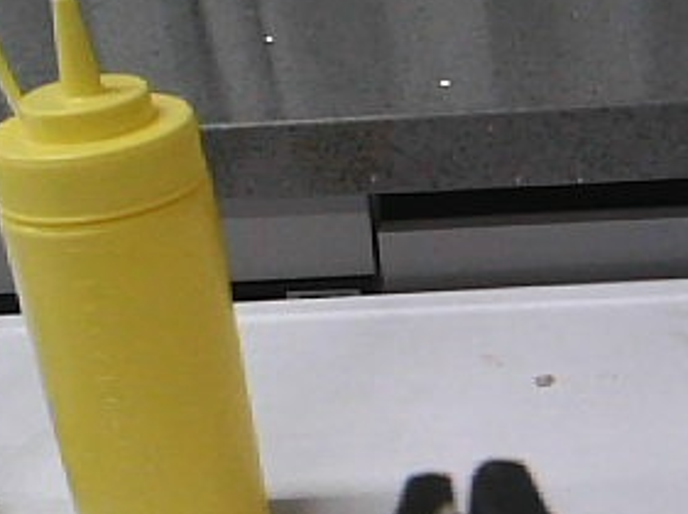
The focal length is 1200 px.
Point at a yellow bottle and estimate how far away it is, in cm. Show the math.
Position in the image: (111, 226)
Endpoints: (16, 278), (219, 225)
Size in the image = sqrt((219 - 16)**2 + (278 - 225)**2) = 210 px
Real size ~ 6.0 cm
Distance from the camera = focal length * real size / size in the image = 1200 * 6.0 / 210 = 34.3 cm
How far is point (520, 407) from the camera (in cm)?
50.4
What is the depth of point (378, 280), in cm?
62.6
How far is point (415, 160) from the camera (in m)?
0.57
